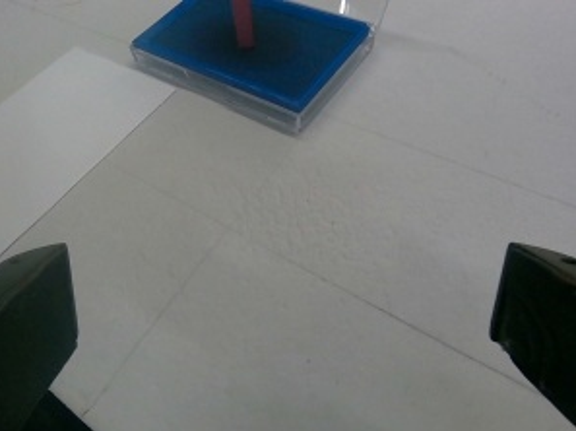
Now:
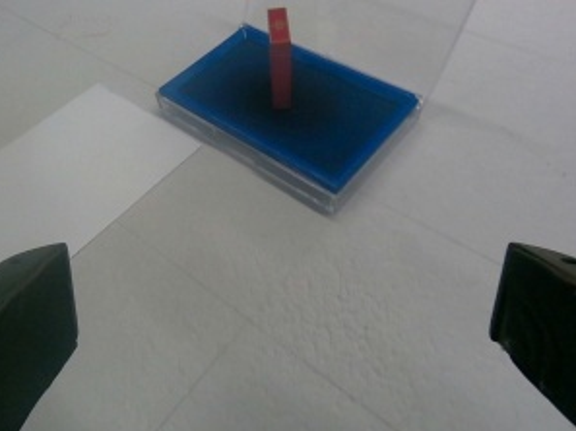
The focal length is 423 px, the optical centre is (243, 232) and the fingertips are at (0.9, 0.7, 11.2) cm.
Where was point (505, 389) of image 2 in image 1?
[454, 256]
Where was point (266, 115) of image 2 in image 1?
[233, 55]
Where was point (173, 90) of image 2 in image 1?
[146, 41]
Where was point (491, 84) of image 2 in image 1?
[437, 10]
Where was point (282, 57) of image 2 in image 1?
[242, 3]
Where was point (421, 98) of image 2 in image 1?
[373, 26]
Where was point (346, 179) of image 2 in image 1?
[307, 100]
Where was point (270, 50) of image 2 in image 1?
out of view
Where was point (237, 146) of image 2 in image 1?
[209, 85]
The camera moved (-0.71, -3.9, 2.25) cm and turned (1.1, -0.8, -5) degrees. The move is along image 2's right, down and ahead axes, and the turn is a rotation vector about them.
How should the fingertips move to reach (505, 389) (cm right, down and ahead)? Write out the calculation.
In image 1: (454, 256)
Lens distortion: small
With the camera's turn undone = (454, 256) rotated by (-1.1, 0.8, 5) degrees = (459, 283)
Shift in y = 283 - 389 = -106 px
Pixels from centre = 283 - 232 = 51 px
Depth = (focal length * move down - pixels from centre * move ahead) / shift = (423 * (-3.9) - 51 * 2.25) / (-106) = (-1649.7 - 114.75) / (-106) = -1764.45 / (-106) = 16.6 cm
Right of the camera = (x - centre x) * depth / focal length = (505 - 243) * 16.6 / 423 = 10.3 cm
Down from the camera = (y - centre y) * depth / focal length = (389 - 232) * 16.6 / 423 = 6.2 cm
Offset = (right, down, depth) - fingertips = (10.3, 6.2, 16.6) - (0.9, 0.7, 11.2) = (9.4, 5.5, 5.4) cm
Between the fingers? no
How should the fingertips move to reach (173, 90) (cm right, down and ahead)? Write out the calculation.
In image 1: (146, 41)
Lens distortion: small
With the camera's turn undone = (146, 41) rotated by (-1.1, 0.8, 5) degrees = (169, 44)
Shift in y = 44 - 90 = -46 px
Pixels from centre = 44 - 232 = -188 px
Depth = (focal length * move down - pixels from centre * move ahead) / shift = (423 * (-3.9) - (-188) * 2.25) / (-46) = (-1649.7 - (-423)) / (-46) = -1226.7 / (-46) = 26.7 cm
Right of the camera = (x - centre x) * depth / focal length = (173 - 243) * 26.7 / 423 = -4.4 cm
Down from the camera = (y - centre y) * depth / focal length = (90 - 232) * 26.7 / 423 = -9.0 cm
Offset = (right, down, depth) - fingertips = (-4.4, -9.0, 26.7) - (0.9, 0.7, 11.2) = (-5.3, -9.7, 15.5) cm
Between the fingers? no
